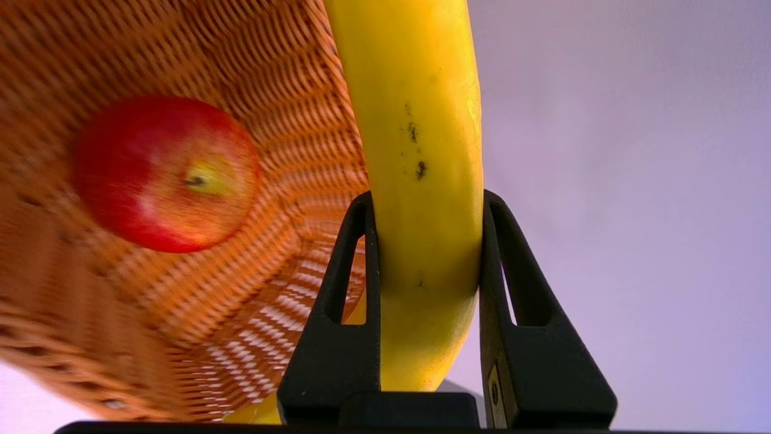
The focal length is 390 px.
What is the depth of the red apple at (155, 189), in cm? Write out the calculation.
Real size ≈ 6.9 cm
Edge pixels: (130, 241), (199, 101)
Apparent size = √((199 - 130)² + (241 - 101)²) = 156 px
Depth = focal length × real size / apparent size = 390 × 6.9 / 156 = 17.2 cm
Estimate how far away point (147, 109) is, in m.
0.164
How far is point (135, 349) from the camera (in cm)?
19.4
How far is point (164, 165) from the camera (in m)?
0.163
